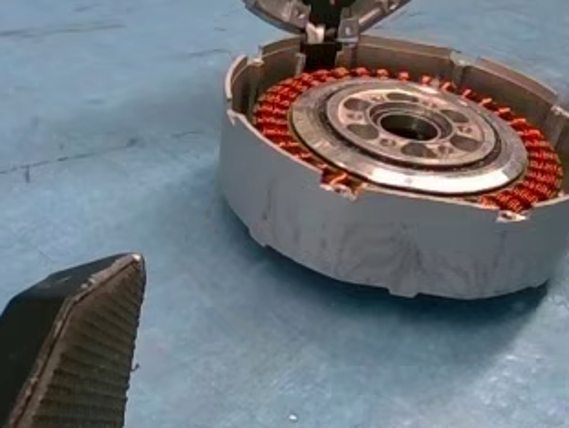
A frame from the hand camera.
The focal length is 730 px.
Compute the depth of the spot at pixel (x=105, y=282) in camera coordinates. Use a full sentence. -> From where the picture was taken, the spot at pixel (x=105, y=282) is about 0.093 meters away.
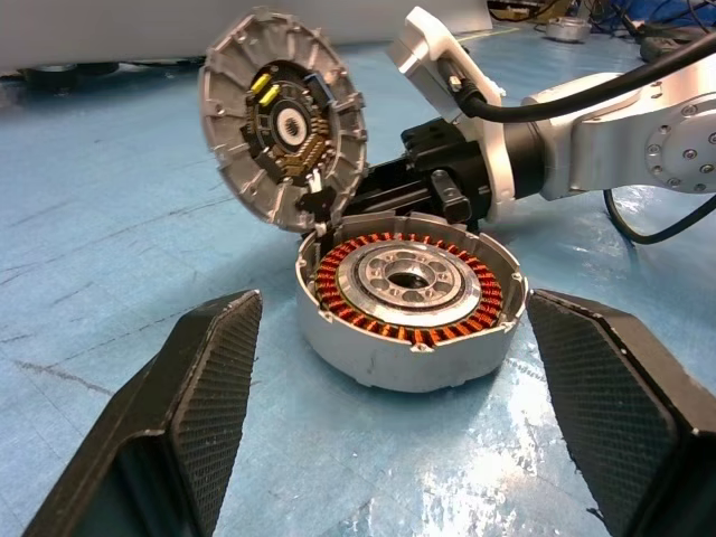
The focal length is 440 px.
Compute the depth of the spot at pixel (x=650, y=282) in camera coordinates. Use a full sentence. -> From where the picture was taken, the spot at pixel (x=650, y=282) is about 0.235 meters away.
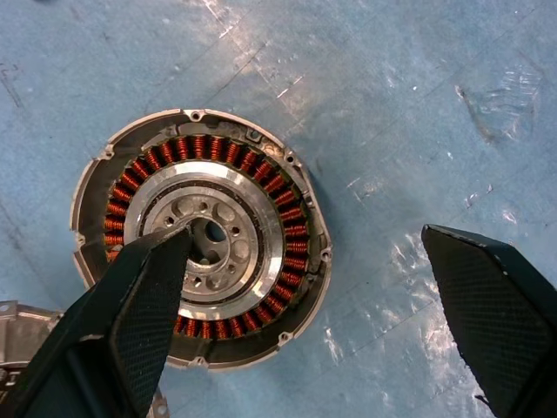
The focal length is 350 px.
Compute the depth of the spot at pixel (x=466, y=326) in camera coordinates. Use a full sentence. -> From where the picture was taken, the spot at pixel (x=466, y=326) is about 0.082 meters away.
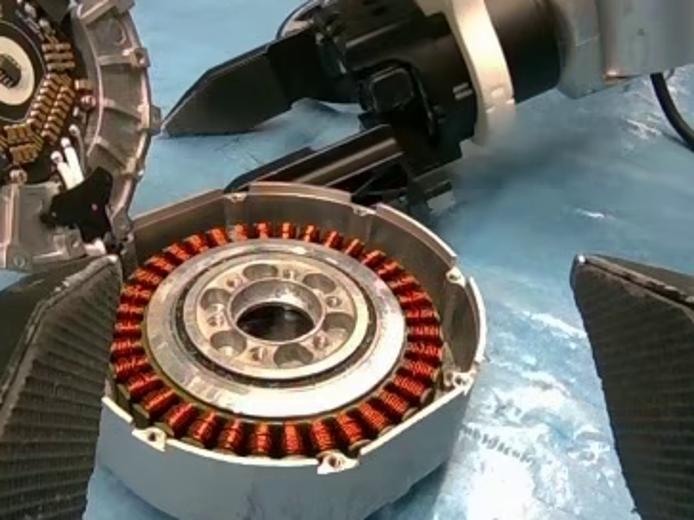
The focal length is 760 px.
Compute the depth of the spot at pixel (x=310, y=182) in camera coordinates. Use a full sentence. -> From where the picture was taken, the spot at pixel (x=310, y=182) is about 0.223 meters away.
